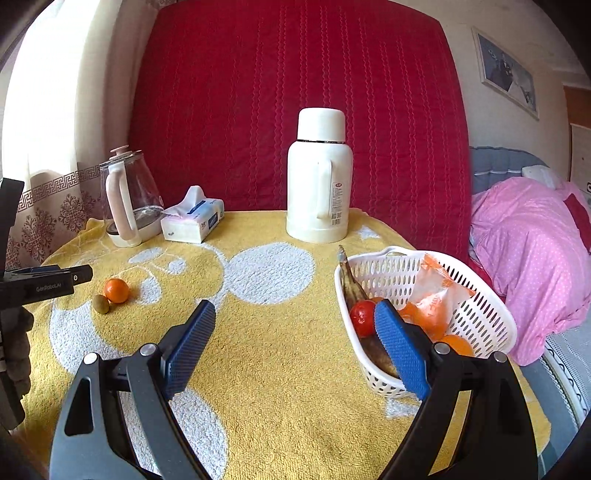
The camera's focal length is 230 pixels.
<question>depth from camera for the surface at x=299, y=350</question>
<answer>20.6 cm</answer>
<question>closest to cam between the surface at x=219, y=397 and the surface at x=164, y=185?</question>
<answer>the surface at x=219, y=397</answer>
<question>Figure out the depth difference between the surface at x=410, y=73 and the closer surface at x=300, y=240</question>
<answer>35.6 cm</answer>
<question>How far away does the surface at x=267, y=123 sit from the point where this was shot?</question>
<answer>84.8 cm</answer>
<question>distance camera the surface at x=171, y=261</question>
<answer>33.3 cm</answer>
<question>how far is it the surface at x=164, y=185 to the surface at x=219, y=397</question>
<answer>99.4 cm</answer>
